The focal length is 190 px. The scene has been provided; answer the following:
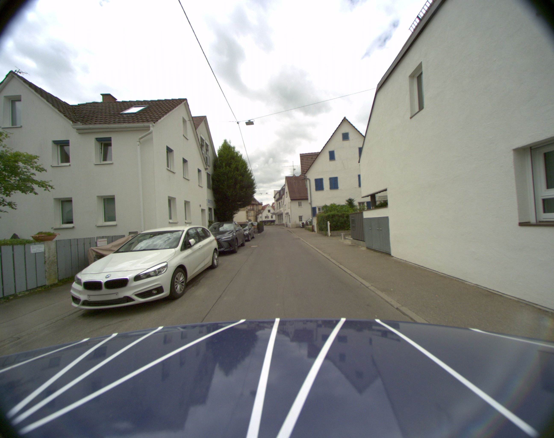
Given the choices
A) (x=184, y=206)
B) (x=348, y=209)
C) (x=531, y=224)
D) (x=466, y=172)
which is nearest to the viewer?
(x=531, y=224)

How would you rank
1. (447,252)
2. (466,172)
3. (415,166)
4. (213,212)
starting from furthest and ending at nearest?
(213,212), (415,166), (447,252), (466,172)

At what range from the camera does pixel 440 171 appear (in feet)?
13.7

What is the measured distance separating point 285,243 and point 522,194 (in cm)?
1144

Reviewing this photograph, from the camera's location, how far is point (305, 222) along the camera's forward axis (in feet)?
106

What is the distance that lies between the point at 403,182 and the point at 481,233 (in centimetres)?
243

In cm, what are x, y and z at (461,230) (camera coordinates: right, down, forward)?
(355, 18, 376)

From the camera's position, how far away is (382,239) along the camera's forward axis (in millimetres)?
6757

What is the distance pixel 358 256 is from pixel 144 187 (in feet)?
30.2

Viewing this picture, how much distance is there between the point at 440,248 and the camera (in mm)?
4275

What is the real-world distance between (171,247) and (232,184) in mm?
14211

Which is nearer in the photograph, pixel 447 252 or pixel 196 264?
pixel 447 252

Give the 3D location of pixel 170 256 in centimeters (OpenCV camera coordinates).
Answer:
(-248, 81, 448)

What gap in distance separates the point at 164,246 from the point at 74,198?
5.22m

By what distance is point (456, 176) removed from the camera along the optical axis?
378 cm

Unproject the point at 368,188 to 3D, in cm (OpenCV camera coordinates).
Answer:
(357, -130, 771)

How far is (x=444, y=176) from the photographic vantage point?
4045 mm

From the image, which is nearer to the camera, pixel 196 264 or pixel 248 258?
pixel 196 264

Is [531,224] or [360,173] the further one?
[360,173]

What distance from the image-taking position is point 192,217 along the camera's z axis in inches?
468

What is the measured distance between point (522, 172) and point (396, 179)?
9.66 feet

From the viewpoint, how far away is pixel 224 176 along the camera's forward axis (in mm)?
19773

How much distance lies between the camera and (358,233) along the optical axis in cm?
924
